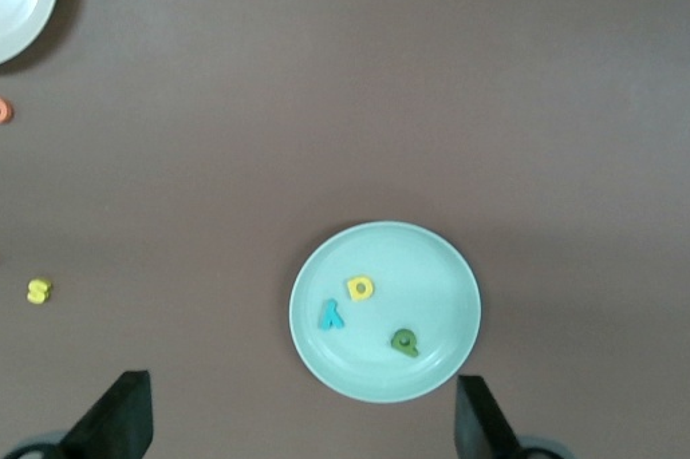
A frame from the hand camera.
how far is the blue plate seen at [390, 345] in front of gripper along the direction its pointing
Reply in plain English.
The approach-axis offset between the TCP and the blue plate seen at [390, 345] is 38.8 cm.
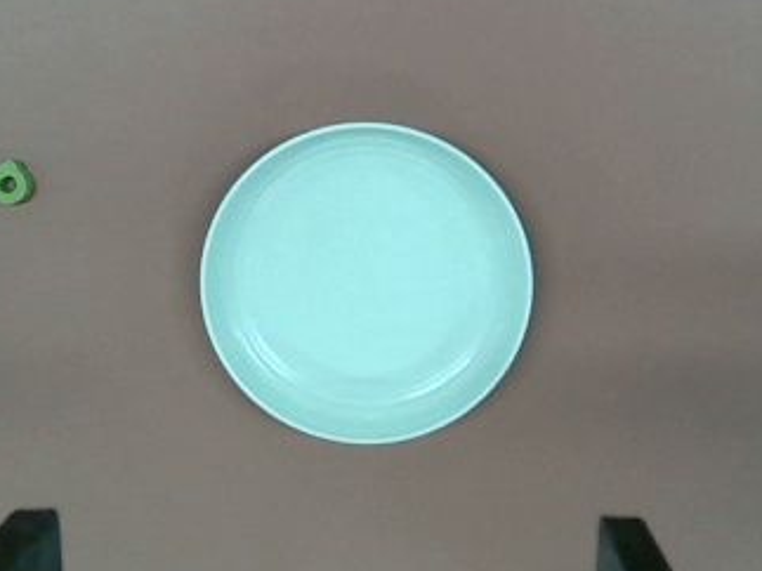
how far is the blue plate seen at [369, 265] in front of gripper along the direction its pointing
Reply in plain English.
The approach-axis offset between the TCP and the blue plate seen at [369, 265] is 40.2 cm.
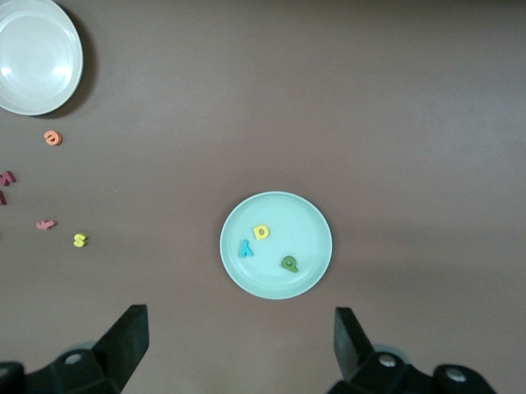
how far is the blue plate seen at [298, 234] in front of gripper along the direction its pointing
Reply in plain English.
The approach-axis offset between the TCP and the blue plate seen at [298, 234] is 41.1 cm.
